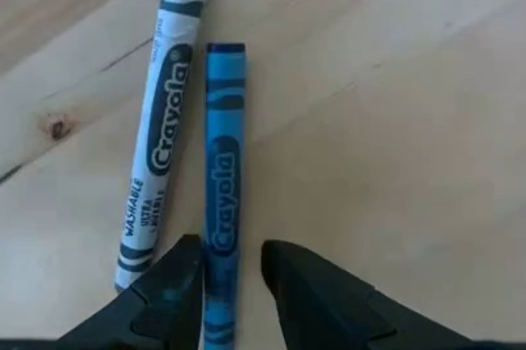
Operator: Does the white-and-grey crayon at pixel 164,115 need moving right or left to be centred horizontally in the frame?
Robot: right
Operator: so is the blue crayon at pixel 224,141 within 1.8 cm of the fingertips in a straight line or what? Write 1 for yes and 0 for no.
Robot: 0
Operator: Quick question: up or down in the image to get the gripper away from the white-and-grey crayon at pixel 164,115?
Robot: down
